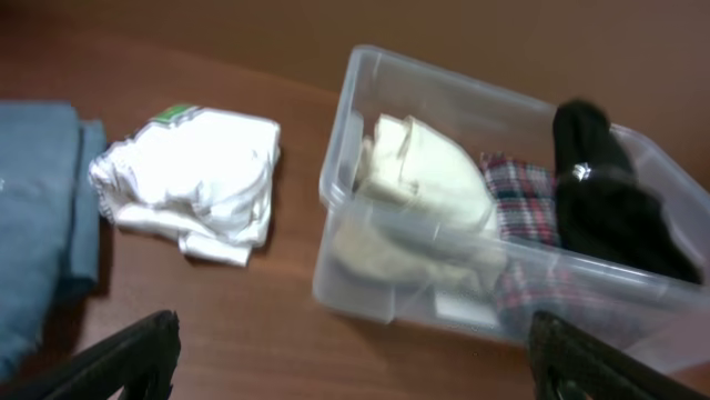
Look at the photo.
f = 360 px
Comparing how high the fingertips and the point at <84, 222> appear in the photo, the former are lower.
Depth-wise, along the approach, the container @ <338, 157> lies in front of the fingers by 15.6 cm.
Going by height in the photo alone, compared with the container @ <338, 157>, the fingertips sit lower.
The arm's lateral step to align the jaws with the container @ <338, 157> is 1.1 cm left.
